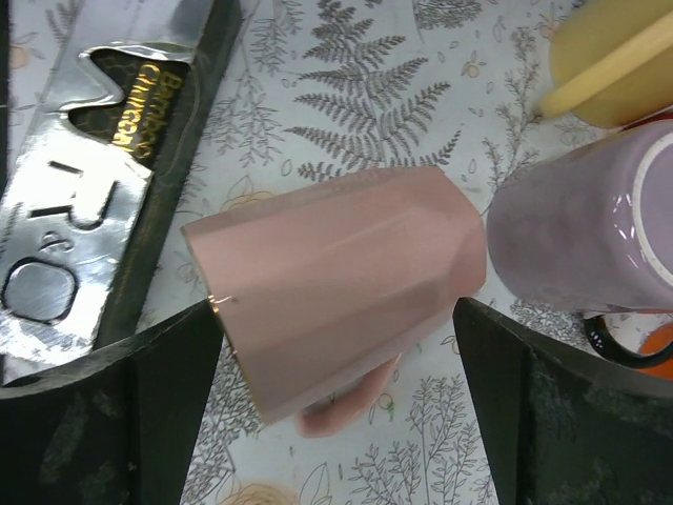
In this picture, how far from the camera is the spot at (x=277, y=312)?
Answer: 13.0cm, roughly.
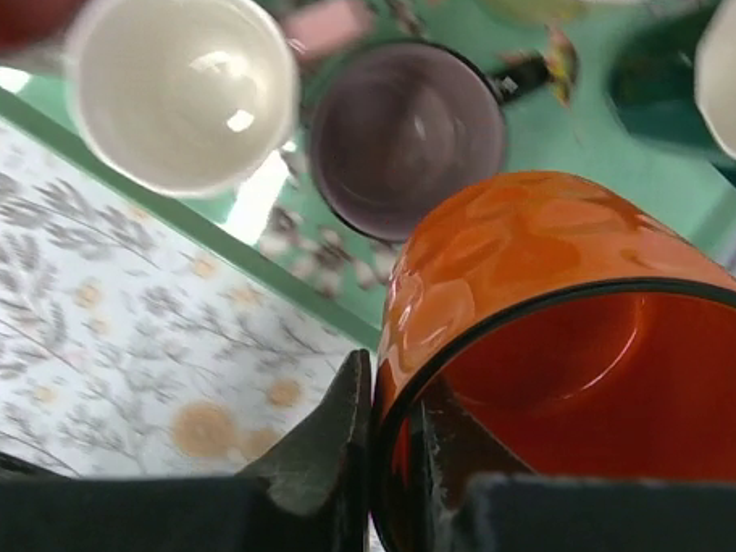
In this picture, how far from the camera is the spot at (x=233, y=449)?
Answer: 40.3cm, roughly.
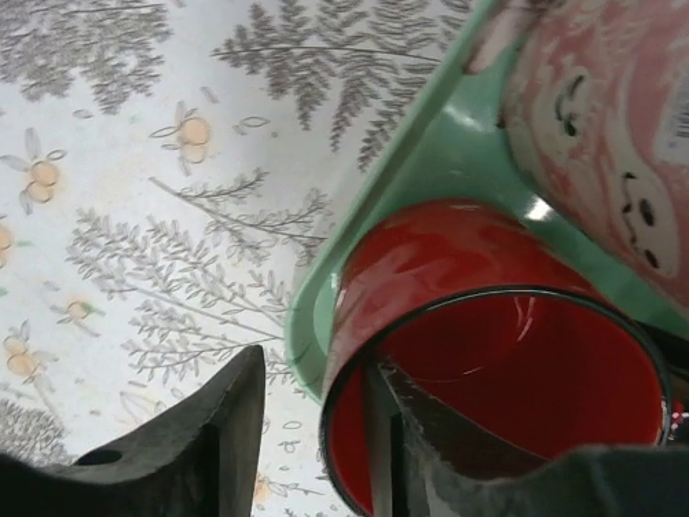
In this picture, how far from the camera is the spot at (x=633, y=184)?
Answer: 10.2cm, roughly.
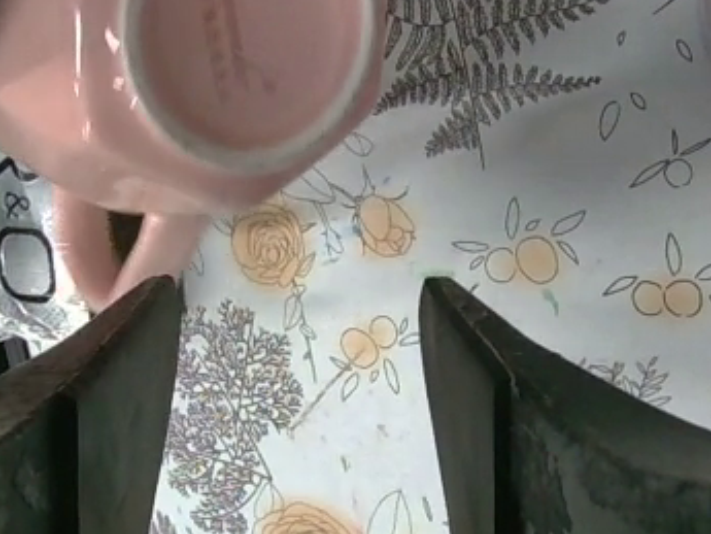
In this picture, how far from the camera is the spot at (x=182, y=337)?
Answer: 27.5cm, roughly.
